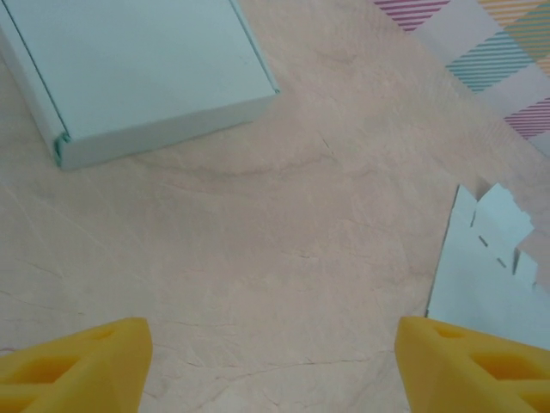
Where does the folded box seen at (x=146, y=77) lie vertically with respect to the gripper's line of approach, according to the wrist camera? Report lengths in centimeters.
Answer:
A correction of 5.4 cm up.
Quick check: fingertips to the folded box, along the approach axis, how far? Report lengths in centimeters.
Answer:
Still 14.2 cm.
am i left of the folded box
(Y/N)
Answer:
N.
